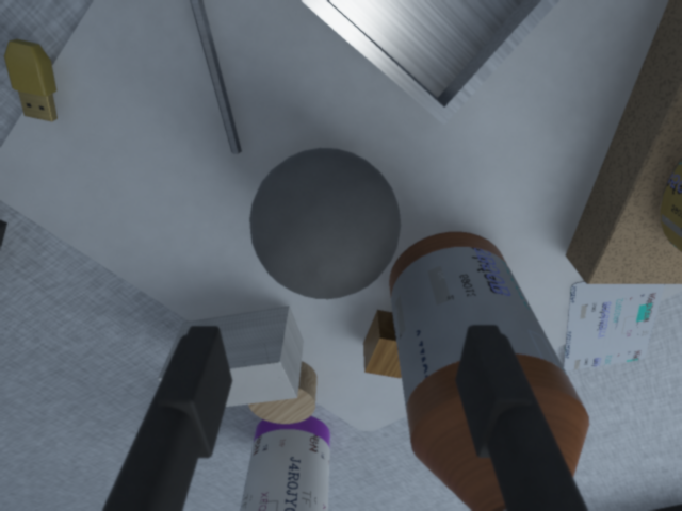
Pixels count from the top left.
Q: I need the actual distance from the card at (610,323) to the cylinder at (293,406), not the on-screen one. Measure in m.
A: 0.219 m
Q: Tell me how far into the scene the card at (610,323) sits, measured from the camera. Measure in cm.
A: 25.9 cm
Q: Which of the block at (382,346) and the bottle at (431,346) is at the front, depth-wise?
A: The bottle
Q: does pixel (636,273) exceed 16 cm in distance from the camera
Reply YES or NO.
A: YES
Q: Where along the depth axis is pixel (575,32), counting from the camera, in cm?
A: 16.1 cm
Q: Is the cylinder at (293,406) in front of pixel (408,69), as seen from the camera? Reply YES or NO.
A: NO
